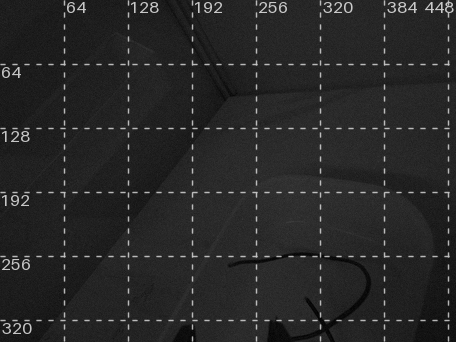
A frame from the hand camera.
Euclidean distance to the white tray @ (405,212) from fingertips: 14cm
